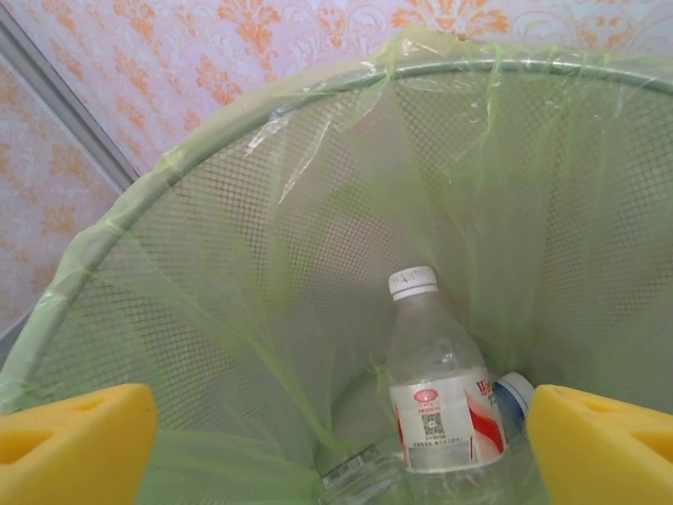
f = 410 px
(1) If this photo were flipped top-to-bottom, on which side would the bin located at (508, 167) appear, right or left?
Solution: right
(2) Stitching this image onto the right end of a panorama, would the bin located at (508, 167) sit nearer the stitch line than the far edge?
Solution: no
